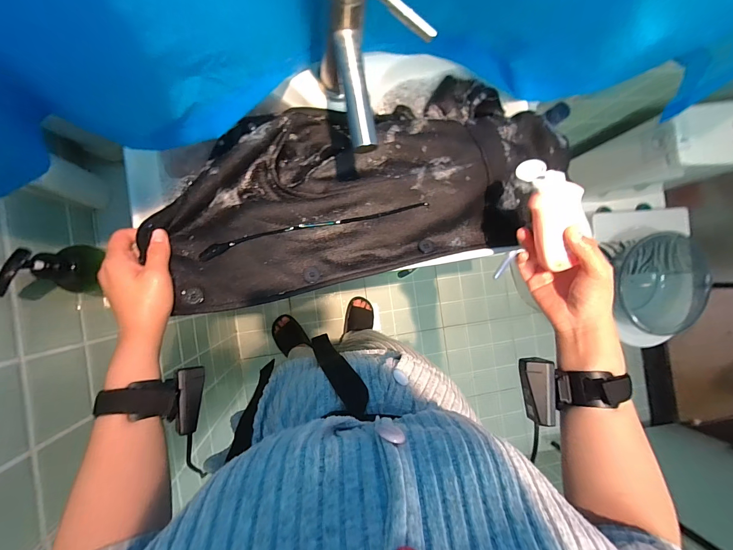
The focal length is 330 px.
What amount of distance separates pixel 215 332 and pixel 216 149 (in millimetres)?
764

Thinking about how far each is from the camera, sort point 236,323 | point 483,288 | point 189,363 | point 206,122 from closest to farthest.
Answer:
point 206,122 → point 189,363 → point 236,323 → point 483,288

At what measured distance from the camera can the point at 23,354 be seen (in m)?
0.369

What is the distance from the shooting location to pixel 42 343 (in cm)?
39.8

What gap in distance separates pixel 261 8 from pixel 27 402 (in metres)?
0.484

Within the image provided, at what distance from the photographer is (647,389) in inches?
57.37

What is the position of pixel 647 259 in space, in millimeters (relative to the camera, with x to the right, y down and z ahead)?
(867, -48, 1018)

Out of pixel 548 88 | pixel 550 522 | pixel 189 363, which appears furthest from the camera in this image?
pixel 189 363

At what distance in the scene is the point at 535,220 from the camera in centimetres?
34.6

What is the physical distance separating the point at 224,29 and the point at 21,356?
0.409 metres

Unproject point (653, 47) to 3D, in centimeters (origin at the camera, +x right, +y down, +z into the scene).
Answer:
(37.1, -29.5, 42.7)

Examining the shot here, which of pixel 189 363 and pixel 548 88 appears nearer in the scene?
pixel 548 88

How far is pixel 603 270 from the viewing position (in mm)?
336

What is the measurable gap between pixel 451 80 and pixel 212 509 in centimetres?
57.1

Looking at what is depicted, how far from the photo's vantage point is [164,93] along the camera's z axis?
0.306 meters

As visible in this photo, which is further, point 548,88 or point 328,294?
point 328,294

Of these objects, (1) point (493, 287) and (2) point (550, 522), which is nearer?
(2) point (550, 522)

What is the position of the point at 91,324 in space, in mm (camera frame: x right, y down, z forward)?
(-401, 72, 481)

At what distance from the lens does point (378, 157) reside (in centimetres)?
46.4

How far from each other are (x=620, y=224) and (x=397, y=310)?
80.2 centimetres

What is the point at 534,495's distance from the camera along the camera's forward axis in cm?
20.6

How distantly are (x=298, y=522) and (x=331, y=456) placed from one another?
0.043m

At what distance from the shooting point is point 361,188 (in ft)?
1.452
